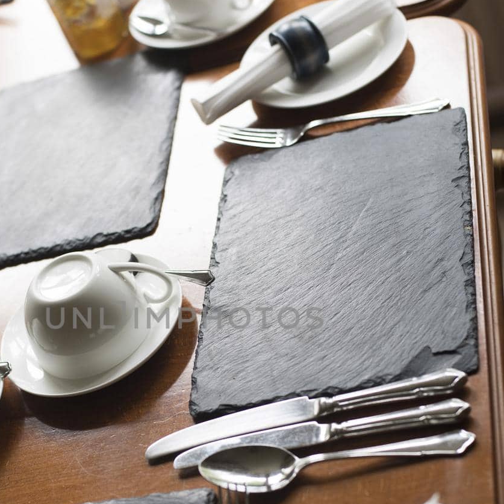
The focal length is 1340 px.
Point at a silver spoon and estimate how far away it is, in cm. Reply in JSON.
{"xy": [288, 465], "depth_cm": 92.3}
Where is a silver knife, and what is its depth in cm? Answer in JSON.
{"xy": [307, 409], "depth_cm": 95.1}
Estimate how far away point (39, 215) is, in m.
1.260
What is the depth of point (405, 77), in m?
1.190
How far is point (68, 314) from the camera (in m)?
1.029
